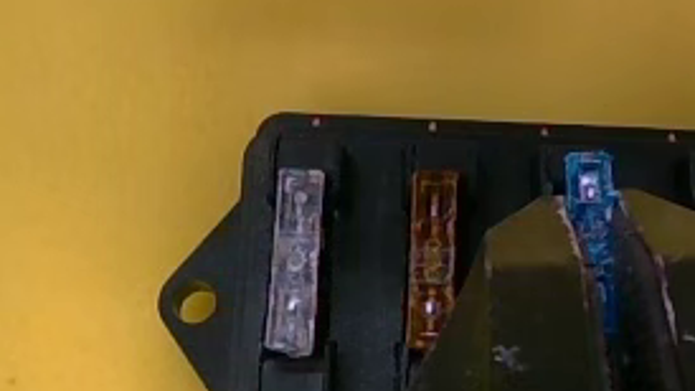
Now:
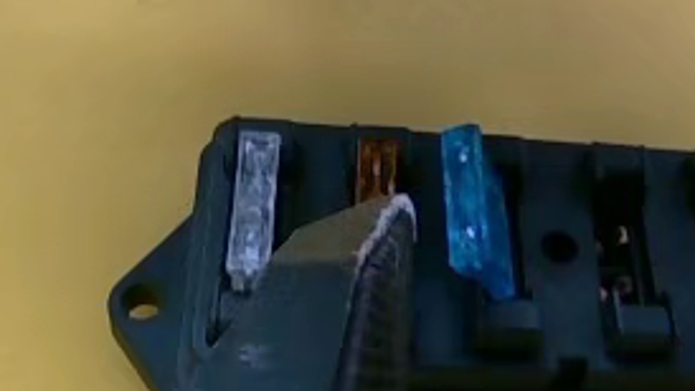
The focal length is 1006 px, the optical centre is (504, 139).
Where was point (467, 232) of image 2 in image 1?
moved
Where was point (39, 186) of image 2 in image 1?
[49, 121]
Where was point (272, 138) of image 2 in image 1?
moved
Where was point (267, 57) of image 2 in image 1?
out of view
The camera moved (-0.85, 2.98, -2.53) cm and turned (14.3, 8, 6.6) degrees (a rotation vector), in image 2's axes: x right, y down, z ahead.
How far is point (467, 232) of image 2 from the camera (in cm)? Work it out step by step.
Match in image 1: it moved, so can't triangulate
Depth by eye ≈ 12.3 cm
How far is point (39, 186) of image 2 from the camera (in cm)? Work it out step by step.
Match in image 1: (49, 121)
Lens distortion: small
Corrected for the turn = (49, 121) rotated by (-14.3, -8, -6.6) degrees = (-137, 454)
Parallax in y = 454 − 186 = 268 px
Pixels from centre = 454 − 139 = 315 px
Depth = (focal length × move down − pixels from centre × move ahead) / parallax = (1006 × 2.98 − 315 × (-2.53)) / 268 = (2997.88 − (-796.95)) / 268 = 3794.83 / 268 = 14.2 cm
